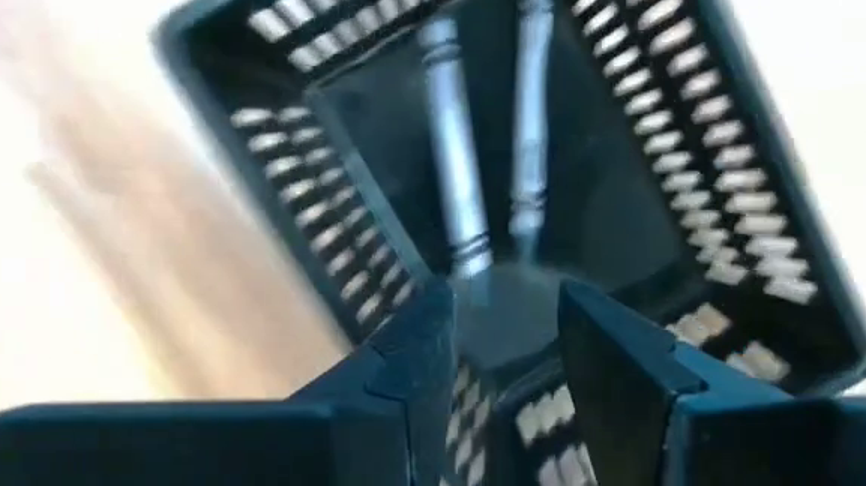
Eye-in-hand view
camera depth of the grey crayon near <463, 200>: 15.5 cm
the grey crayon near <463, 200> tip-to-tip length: 8.2 cm
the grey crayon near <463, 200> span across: 1.2 cm
